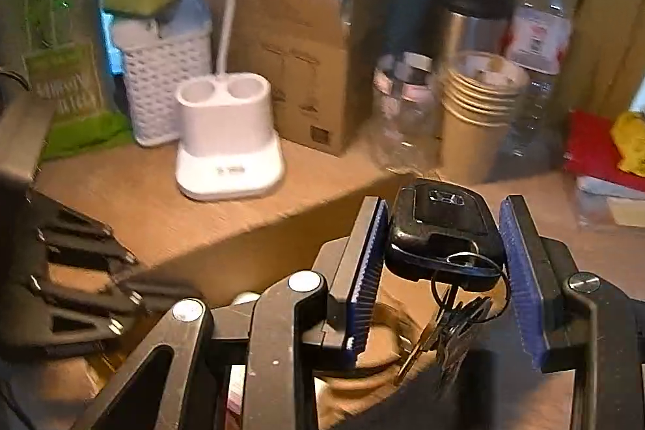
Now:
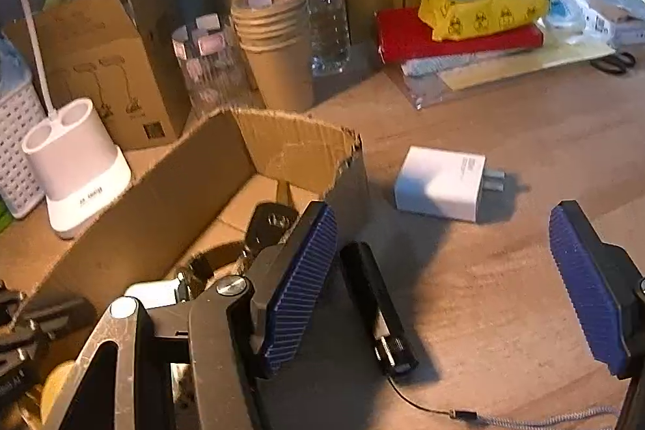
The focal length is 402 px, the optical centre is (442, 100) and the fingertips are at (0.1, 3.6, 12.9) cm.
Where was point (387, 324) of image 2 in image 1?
out of view
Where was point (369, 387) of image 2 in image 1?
out of view
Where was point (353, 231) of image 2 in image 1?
[485, 335]
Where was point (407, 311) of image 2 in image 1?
[499, 422]
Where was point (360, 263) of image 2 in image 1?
[482, 370]
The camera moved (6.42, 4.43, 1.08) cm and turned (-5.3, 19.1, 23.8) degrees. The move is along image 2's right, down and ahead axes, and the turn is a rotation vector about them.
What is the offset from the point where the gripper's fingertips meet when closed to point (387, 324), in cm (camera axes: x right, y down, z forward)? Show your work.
Match in image 1: out of view, so can't triangulate
Depth ≈ 18.8 cm
Right of the camera ≈ -3.0 cm
Down from the camera ≈ 11.9 cm
From the fingertips = (right, down, depth) - fingertips = (-3.0, 11.9, 18.8) - (0.1, 3.6, 12.9) = (-3.1, 8.3, 5.9) cm
If I closed now, would that point be between the fingertips? no
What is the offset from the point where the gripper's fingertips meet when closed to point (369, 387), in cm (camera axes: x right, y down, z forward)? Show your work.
Match in image 1: out of view, so can't triangulate
Depth ≈ 17.0 cm
Right of the camera ≈ -3.9 cm
Down from the camera ≈ 15.2 cm
From the fingertips = (right, down, depth) - fingertips = (-3.9, 15.2, 17.0) - (0.1, 3.6, 12.9) = (-4.0, 11.6, 4.1) cm
If I closed now, would that point be between the fingertips? no
